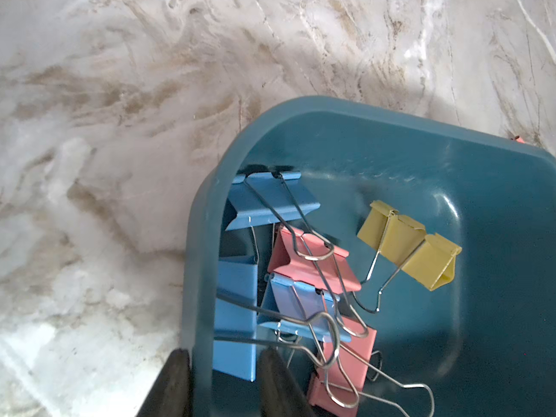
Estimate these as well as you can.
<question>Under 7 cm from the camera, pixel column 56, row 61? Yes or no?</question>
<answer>no</answer>
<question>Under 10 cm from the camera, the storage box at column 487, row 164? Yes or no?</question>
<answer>no</answer>
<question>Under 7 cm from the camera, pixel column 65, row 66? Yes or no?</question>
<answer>no</answer>
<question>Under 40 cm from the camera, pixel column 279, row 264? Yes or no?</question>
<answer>yes</answer>
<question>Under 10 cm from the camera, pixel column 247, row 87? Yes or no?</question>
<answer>no</answer>
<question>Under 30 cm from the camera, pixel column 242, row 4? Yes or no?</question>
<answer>yes</answer>
